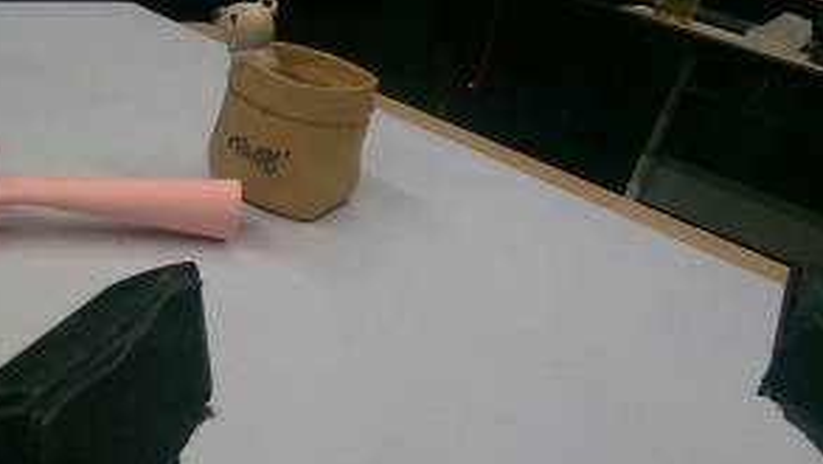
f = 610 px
the tan sack-shaped pot width, estimated: 7.5 cm
3D dist the brush handle located at (x=186, y=206) to the tan sack-shaped pot located at (x=290, y=125): 6.6 cm
the tan sack-shaped pot depth from viewpoint: 30.9 cm
